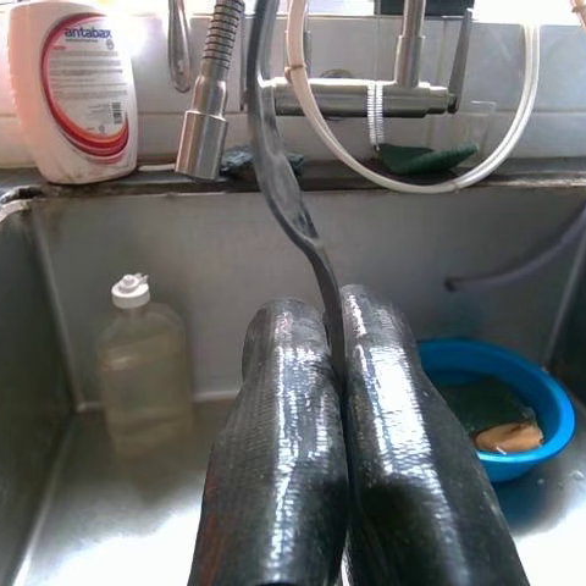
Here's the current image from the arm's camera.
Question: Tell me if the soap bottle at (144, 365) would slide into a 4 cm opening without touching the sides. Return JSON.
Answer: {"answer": false}

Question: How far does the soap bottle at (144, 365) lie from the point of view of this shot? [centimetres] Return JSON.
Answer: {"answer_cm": 39.1}

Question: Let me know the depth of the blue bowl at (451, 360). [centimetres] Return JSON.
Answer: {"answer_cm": 48.2}

